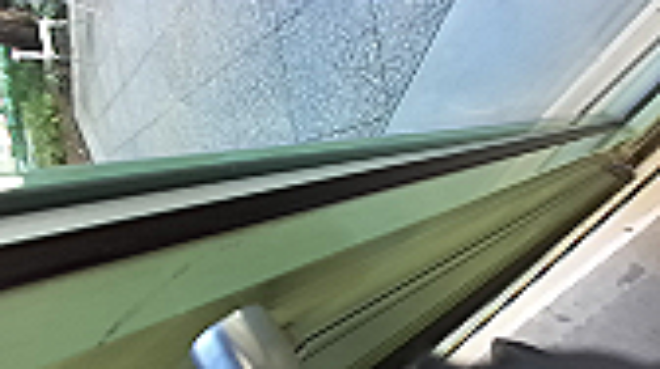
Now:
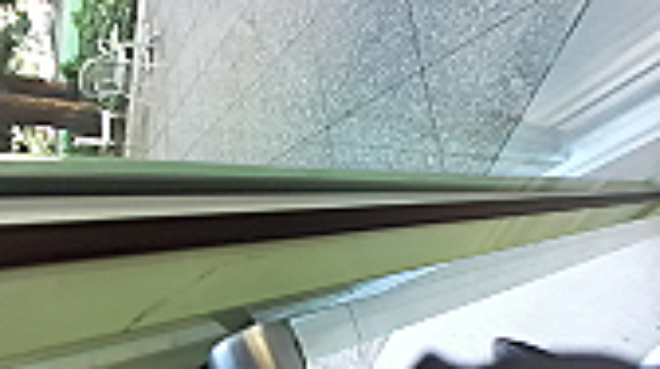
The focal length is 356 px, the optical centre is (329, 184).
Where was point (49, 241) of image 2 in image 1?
on the gripper
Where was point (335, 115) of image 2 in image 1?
[293, 22]
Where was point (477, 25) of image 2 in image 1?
out of view
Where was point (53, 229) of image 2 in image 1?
on the gripper
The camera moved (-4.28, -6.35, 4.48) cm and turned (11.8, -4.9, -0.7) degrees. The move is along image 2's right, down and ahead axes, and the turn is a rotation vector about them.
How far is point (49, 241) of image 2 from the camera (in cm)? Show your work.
Same point in image 1: it moves with the camera, so can't triangulate
Depth by eye ≈ 12.9 cm
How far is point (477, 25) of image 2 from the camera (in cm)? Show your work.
Same point in image 1: out of view, so can't triangulate
Depth by eye ≈ 114.1 cm
